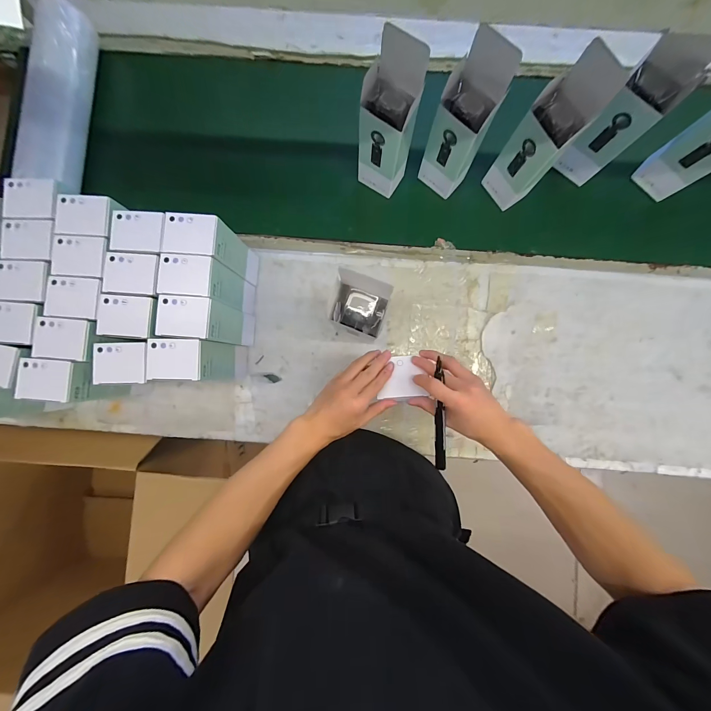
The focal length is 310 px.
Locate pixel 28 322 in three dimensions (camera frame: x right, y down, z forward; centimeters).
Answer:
(-49.5, -5.0, 47.1)

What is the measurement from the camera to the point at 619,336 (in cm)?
65.4

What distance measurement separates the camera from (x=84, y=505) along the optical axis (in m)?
1.031

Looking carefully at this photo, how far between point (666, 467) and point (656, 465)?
0.88 inches

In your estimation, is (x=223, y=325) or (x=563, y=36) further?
(x=563, y=36)

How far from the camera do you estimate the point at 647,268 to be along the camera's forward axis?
2.198 ft

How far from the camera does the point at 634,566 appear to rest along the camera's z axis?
30.7cm

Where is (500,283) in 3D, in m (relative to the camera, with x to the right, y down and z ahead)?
(0.305, -0.152, 0.655)

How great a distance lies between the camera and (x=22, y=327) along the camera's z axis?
1.547ft

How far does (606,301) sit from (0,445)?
1.365 m

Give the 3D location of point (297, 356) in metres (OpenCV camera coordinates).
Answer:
(-0.123, 0.001, 0.657)

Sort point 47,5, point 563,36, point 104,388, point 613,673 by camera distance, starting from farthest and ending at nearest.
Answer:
point 563,36 → point 47,5 → point 104,388 → point 613,673

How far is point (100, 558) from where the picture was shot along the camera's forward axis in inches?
42.51

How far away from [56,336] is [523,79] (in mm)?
1058

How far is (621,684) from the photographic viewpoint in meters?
0.192

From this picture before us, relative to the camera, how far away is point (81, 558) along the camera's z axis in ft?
3.397

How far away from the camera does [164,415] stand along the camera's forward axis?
25.85 inches

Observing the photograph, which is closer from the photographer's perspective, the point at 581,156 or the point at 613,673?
the point at 613,673

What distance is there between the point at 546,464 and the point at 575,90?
552 mm

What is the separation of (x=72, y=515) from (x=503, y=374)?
1.346 m

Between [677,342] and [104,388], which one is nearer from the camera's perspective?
[104,388]

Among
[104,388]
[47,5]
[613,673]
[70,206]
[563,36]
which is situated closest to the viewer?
[613,673]

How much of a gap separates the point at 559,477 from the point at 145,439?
3.651 feet
